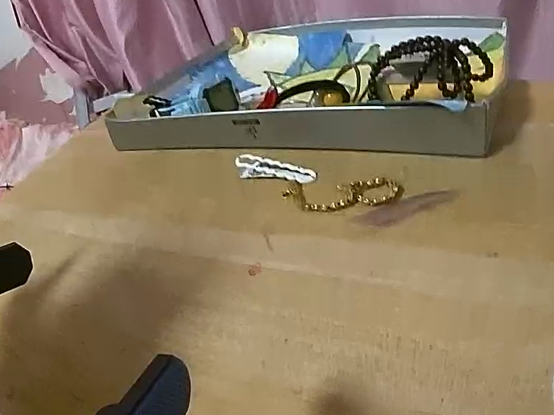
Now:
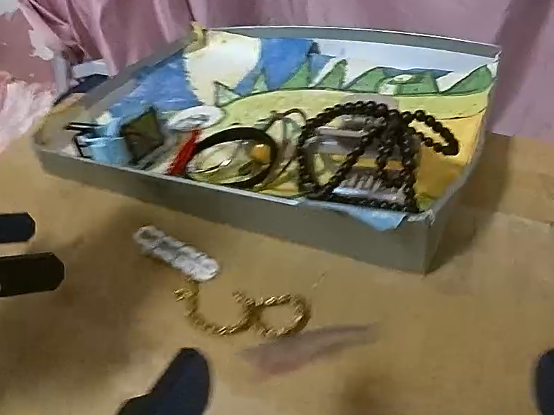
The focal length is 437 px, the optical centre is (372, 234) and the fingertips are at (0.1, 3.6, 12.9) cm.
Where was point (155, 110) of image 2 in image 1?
[230, 81]
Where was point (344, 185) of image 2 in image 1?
[414, 99]
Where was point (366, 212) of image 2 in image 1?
[439, 102]
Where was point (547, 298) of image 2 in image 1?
out of view
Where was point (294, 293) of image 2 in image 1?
[387, 178]
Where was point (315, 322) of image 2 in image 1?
[408, 193]
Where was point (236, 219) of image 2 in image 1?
[326, 139]
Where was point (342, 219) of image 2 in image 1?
[422, 111]
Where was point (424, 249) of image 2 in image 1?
[483, 134]
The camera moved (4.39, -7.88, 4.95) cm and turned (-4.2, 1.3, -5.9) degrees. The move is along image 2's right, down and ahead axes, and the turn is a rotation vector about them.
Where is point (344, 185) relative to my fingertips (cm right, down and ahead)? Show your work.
Match in image 1: (414, 99)
Lens distortion: small
Corrected for the turn = (414, 99) rotated by (4.2, -1.3, 5.9) degrees = (421, 68)
Disparity in y = 68 - 185 = -117 px
Pixels from centre = 68 - 234 = -166 px
Depth = (focal length × move down - pixels from centre × move ahead) / disparity = (437 × (-7.88) - (-166) × 4.95) / (-117) = (-3443.56 - (-821.7)) / (-117) = -2621.86 / (-117) = 22.4 cm
Right of the camera = (x - centre x) × depth / focal length = (344 - 372) × 22.4 / 437 = -1.4 cm
Down from the camera = (y - centre y) × depth / focal length = (185 - 234) × 22.4 / 437 = -2.5 cm
Offset = (right, down, depth) - fingertips = (-1.4, -2.5, 22.4) - (0.1, 3.6, 12.9) = (-1.5, -6.1, 9.5) cm
If I closed now, would that point be between the fingertips? no
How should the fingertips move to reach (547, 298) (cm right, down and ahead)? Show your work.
Match in image 1: out of view, so can't triangulate
Estimated depth ≈ 19.7 cm
Right of the camera ≈ 8.4 cm
Down from the camera ≈ 3.1 cm
Offset = (right, down, depth) - fingertips = (8.4, 3.1, 19.7) - (0.1, 3.6, 12.9) = (8.3, -0.5, 6.8) cm
If I closed now, would that point be between the fingertips? no
